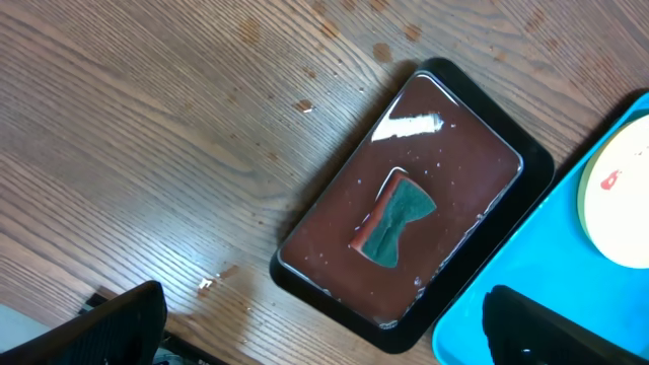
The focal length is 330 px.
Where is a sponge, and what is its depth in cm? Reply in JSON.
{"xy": [404, 203], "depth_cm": 36.1}
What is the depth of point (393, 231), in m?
0.366
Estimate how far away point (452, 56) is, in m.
0.340
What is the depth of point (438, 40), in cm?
33.5
